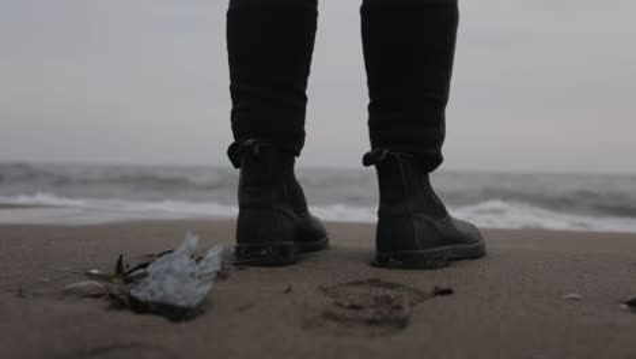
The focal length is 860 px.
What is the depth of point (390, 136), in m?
1.282
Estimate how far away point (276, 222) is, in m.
1.272
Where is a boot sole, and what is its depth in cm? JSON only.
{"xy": [428, 257], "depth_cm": 126.7}
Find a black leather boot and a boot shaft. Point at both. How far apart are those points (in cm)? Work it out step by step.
Black leather boot: at (272, 207), depth ≈ 128.0 cm
Boot shaft: at (404, 185), depth ≈ 127.6 cm
Offset in the image plane ≈ 19.8 cm
Depth offset = 128.0 - 127.6 = 0.4 cm
Distance = sqrt(offset in the image plane^2 + depth offset^2) = sqrt(19.8^2 + 0.4^2) = 19.8 cm
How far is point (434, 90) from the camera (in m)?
1.276
